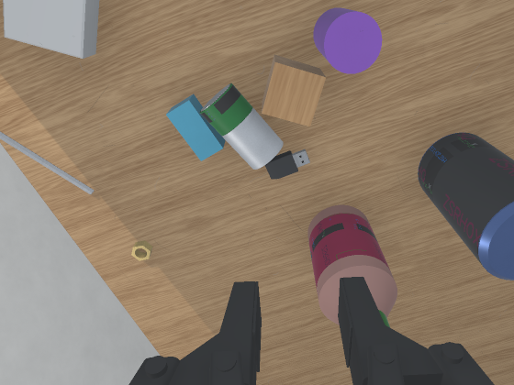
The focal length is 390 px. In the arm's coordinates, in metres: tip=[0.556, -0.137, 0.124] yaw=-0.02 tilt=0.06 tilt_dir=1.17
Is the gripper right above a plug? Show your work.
Plug: pixel (286, 163)
Where the gripper would land: (280, 116)
Offset right in the picture ≈ 0.005 m
Offset up in the picture ≈ -0.049 m
Picture right, in the arm's axes = (cos(yaw), sin(yaw)) = (cos(-0.02), sin(-0.02)) = (1.000, -0.020)
Picture up, in the arm's axes = (-sin(yaw), cos(yaw)) = (0.020, 1.000)
Move = offset right × picture right + offset up × picture up = 0.005 × (1.000, -0.020) + (-0.049) × (0.020, 1.000) = (0.004, -0.049) m
Goal = tip + move = (0.556, -0.137) + (0.004, -0.049) = (0.560, -0.186) m
Distance to move = √(0.004² + (-0.049)²) = 0.049 m
Lined up (within 0.02 m)? 0.049 ≥ 0.02, so no
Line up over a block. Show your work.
Block: pixel (195, 127)
Where the gripper would land: (280, 116)
Offset right in the picture ≈ -0.065 m
Offset up in the picture ≈ -0.011 m
Picture right, in the arm's axes = (cos(yaw), sin(yaw)) = (cos(-0.02), sin(-0.02)) = (1.000, -0.020)
Picture up, in the arm's axes = (-sin(yaw), cos(yaw)) = (0.020, 1.000)
Move = offset right × picture right + offset up × picture up = -0.065 × (1.000, -0.020) + (-0.011) × (0.020, 1.000) = (-0.065, -0.010) m
Goal = tip + move = (0.556, -0.137) + (-0.065, -0.010) = (0.491, -0.147) m
Distance to move = √((-0.065)² + (-0.010)²) = 0.066 m
Lined up already (within 0.02 m)? 0.066 ≥ 0.02, so no
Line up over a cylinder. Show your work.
Cylinder: pixel (348, 39)
Where the gripper would land: (280, 116)
Offset right in the picture ≈ 0.043 m
Offset up in the picture ≈ 0.053 m
Picture right, in the arm's axes = (cos(yaw), sin(yaw)) = (cos(-0.02), sin(-0.02)) = (1.000, -0.020)
Picture up, in the arm's axes = (-sin(yaw), cos(yaw)) = (0.020, 1.000)
Move = offset right × picture right + offset up × picture up = 0.043 × (1.000, -0.020) + 0.053 × (0.020, 1.000) = (0.044, 0.052) m
Goal = tip + move = (0.556, -0.137) + (0.044, 0.052) = (0.600, -0.085) m
Distance to move = √(0.044² + 0.052²) = 0.068 m
Lined up already (within 0.02 m)? 0.068 ≥ 0.02, so no
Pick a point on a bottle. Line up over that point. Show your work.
Bottle: pixel (348, 256)
Where the gripper would land: (280, 116)
Offset right in the picture ≈ 0.047 m
Offset up in the picture ≈ -0.097 m
Picture right, in the arm's axes = (cos(yaw), sin(yaw)) = (cos(-0.02), sin(-0.02)) = (1.000, -0.020)
Picture up, in the arm's axes = (-sin(yaw), cos(yaw)) = (0.020, 1.000)
Move = offset right × picture right + offset up × picture up = 0.047 × (1.000, -0.020) + (-0.097) × (0.020, 1.000) = (0.045, -0.098) m
Goal = tip + move = (0.556, -0.137) + (0.045, -0.098) = (0.601, -0.235) m
Distance to move = √(0.045² + (-0.098)²) = 0.108 m
Lined up already (within 0.02 m)? 0.108 ≥ 0.02, so no
